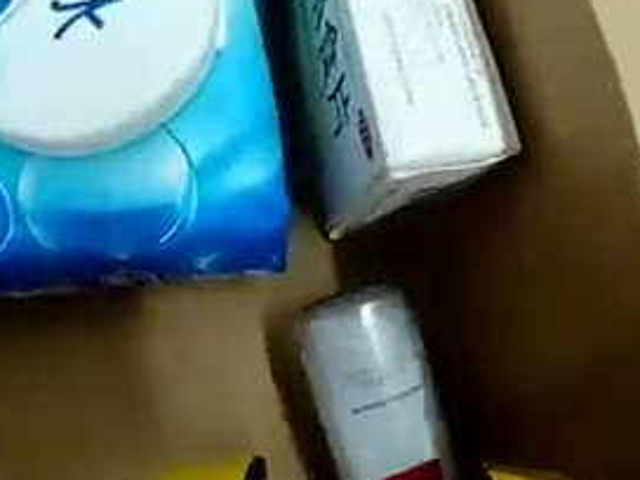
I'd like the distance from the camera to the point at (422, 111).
approximately 85 mm

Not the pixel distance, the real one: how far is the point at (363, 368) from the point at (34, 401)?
approximately 95 mm

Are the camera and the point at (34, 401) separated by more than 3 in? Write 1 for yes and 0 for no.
1

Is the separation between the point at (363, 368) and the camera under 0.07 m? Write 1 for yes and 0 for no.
0

